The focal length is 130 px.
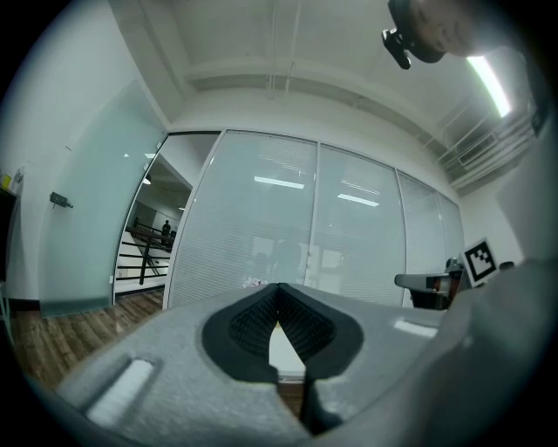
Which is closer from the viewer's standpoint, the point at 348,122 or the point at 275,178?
the point at 275,178

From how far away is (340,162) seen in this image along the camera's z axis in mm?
1246

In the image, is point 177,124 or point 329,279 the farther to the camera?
point 177,124

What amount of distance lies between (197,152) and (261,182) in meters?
1.099

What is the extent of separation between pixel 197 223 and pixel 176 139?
1.317 meters

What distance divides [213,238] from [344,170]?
4.569 feet

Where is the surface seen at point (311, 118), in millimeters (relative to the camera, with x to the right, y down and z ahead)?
(422, -1307, 1396)

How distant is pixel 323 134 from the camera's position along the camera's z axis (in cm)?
132.7

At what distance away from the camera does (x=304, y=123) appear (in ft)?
4.456

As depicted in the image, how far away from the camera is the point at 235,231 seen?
101.0 centimetres

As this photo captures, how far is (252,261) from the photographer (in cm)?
96.2

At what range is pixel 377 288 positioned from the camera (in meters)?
0.927

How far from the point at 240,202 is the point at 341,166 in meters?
1.071

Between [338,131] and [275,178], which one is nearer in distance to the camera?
[275,178]

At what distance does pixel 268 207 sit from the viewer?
107.6 cm

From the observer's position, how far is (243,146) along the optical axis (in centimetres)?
122.9

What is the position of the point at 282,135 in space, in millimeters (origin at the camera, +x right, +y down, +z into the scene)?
(48, -926, 1280)
